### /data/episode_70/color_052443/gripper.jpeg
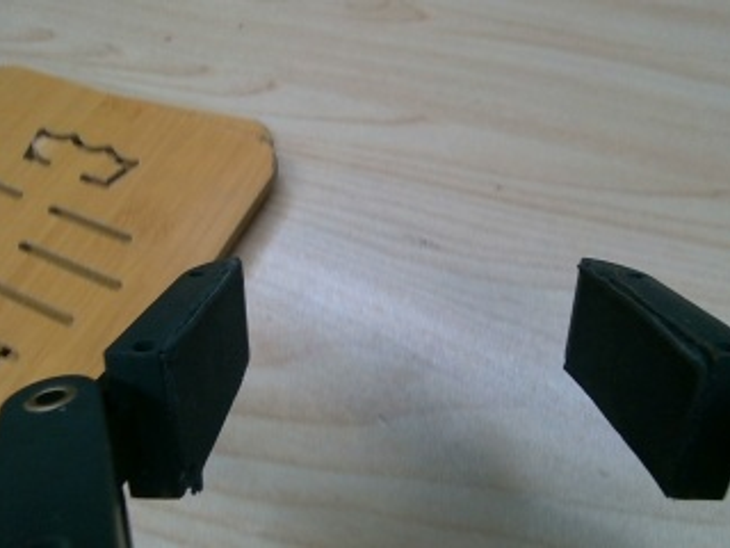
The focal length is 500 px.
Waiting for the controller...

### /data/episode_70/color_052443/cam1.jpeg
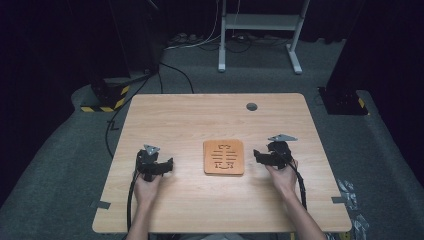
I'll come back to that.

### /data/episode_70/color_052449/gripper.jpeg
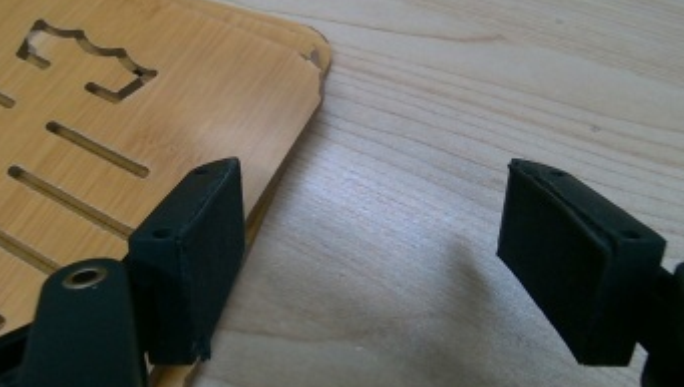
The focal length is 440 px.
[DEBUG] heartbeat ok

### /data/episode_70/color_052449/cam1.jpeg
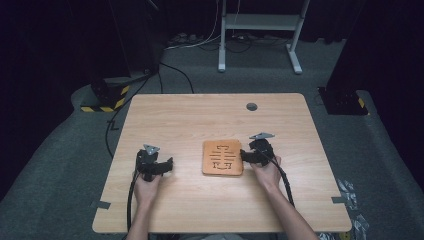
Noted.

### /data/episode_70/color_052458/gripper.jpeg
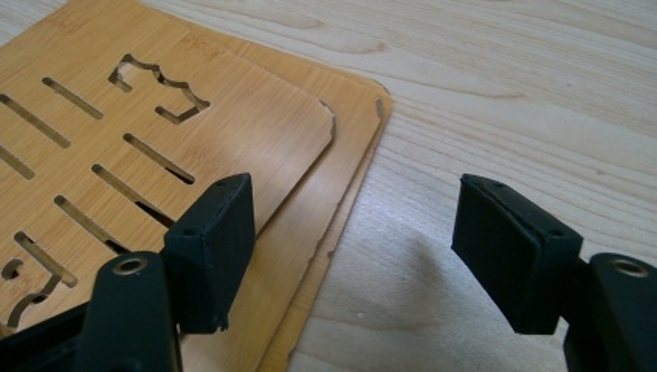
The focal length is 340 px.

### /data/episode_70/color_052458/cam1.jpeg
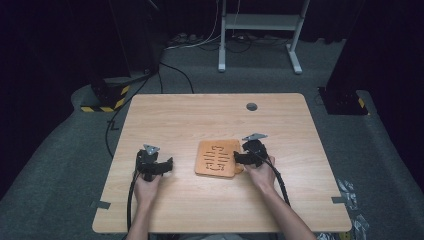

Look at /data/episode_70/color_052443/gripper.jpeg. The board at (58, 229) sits 167 mm from the camera.
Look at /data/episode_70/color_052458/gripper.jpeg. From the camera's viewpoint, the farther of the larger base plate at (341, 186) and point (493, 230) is the larger base plate at (341, 186).
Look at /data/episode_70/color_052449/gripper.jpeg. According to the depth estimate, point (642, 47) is 146 mm from the camera.
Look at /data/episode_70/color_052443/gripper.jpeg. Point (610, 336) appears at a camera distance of 82 mm.
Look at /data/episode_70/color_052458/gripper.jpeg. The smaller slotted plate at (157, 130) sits 129 mm from the camera.
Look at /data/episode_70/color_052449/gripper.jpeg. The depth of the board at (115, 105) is 127 mm.
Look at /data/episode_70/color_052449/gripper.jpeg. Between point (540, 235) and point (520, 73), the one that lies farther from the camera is point (520, 73).
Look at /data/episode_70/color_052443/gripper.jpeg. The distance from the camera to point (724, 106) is 185 mm.
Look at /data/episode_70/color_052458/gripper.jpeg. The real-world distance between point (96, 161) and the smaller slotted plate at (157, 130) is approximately 24 mm.
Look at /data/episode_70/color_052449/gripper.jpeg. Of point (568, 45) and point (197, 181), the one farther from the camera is point (568, 45).
